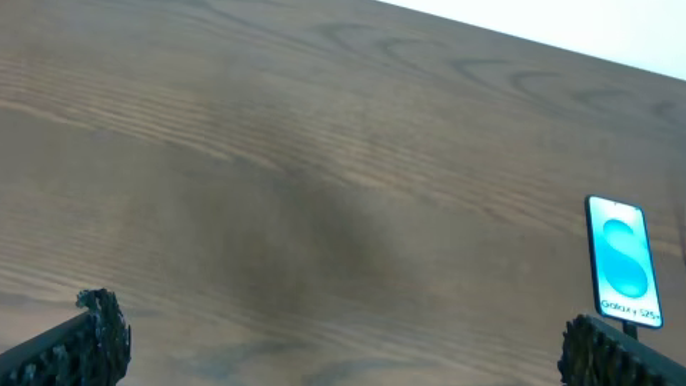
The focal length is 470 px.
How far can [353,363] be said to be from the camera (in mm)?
443

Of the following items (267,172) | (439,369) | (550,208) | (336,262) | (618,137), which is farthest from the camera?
(618,137)

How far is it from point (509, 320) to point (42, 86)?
587 mm

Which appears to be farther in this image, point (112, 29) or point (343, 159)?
point (112, 29)

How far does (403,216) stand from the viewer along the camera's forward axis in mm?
534

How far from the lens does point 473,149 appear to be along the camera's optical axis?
602 mm

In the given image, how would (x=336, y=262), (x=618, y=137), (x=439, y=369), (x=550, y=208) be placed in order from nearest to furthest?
(x=439, y=369), (x=336, y=262), (x=550, y=208), (x=618, y=137)

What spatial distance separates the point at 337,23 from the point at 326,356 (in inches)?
18.34

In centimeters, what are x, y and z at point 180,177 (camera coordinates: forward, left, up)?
(50.7, 17.7, 1.7)

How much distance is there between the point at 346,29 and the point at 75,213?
1.413 ft

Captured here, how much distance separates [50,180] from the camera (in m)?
0.479

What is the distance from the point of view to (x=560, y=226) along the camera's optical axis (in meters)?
0.564

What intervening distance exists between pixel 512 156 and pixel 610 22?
0.956 ft

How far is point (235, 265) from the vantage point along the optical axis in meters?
0.470

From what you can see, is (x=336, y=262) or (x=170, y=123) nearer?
(x=336, y=262)

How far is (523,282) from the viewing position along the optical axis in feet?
1.702

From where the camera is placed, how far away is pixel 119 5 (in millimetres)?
618

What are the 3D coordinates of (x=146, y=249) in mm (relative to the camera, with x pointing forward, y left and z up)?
(461, 194, -56)

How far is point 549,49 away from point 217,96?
0.526m

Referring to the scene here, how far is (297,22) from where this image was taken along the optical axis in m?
0.662

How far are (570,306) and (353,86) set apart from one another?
373 millimetres

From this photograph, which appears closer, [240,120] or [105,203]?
[105,203]

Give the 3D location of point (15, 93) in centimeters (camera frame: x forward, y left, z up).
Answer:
(52.1, 37.4, 11.3)
